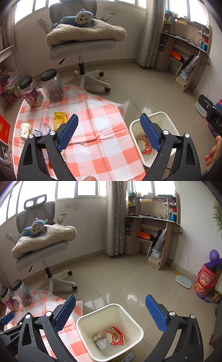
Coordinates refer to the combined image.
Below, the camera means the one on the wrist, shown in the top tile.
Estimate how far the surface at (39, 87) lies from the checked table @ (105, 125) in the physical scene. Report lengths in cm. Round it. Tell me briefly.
The surface at (39, 87) lies at a distance from the checked table @ (105, 125) of about 117 centimetres.
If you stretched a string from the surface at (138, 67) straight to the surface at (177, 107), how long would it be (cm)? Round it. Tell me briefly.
Measured point to point, the surface at (138, 67) and the surface at (177, 107) are 91 centimetres apart.
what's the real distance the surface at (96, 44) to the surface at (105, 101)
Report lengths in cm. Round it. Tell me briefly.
The 3D distance between the surface at (96, 44) and the surface at (105, 101) comes to 34 centimetres.
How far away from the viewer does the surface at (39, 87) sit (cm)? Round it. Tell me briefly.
The depth of the surface at (39, 87) is 92 centimetres.
